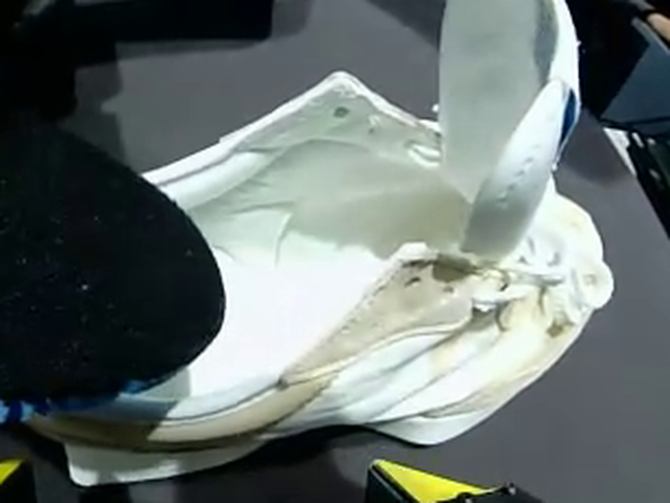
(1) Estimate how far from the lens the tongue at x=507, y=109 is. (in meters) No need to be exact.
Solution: Approximately 0.12 m
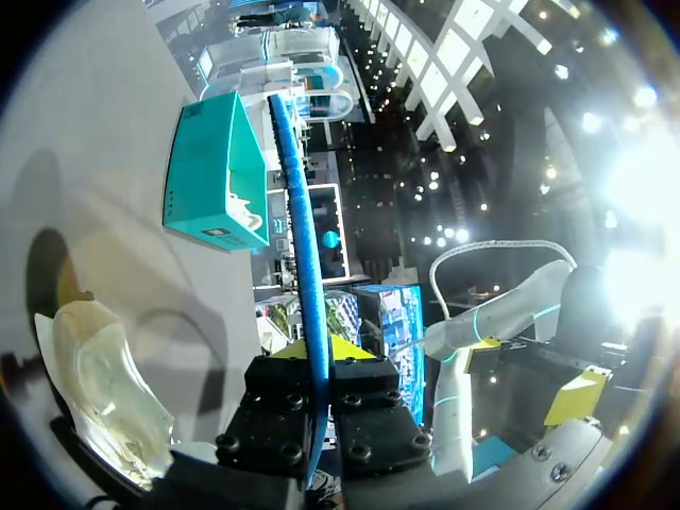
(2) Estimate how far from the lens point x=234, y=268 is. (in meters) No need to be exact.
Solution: Approximately 0.72 m
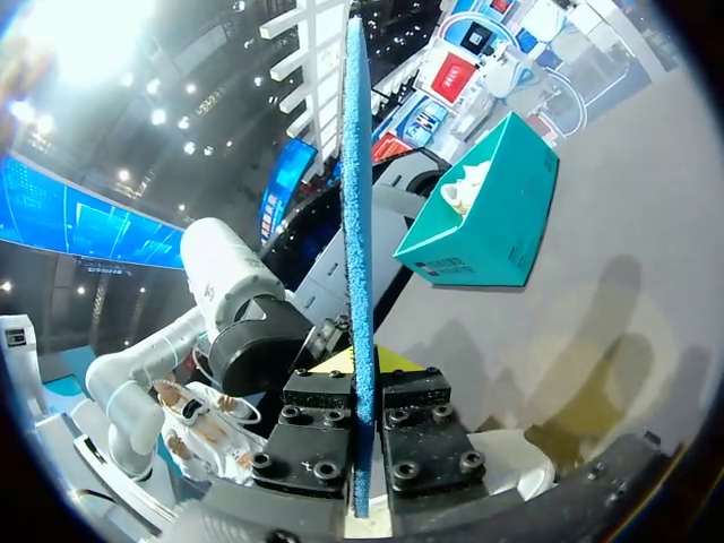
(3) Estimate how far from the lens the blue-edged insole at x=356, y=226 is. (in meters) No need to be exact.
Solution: Approximately 0.07 m
